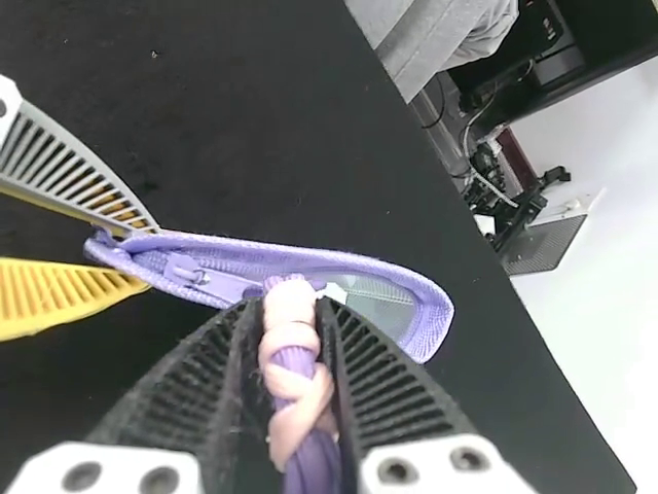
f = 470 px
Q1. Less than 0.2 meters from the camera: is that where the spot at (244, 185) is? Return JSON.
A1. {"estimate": false}

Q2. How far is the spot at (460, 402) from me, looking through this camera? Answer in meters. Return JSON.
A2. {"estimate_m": 0.453}

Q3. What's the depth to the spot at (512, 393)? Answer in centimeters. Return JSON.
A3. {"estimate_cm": 49.5}

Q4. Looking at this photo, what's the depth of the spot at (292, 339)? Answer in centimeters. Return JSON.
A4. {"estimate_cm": 11.8}

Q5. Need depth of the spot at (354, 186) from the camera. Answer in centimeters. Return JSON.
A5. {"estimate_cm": 43.8}

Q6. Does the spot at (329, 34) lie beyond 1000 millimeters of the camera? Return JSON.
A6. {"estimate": false}

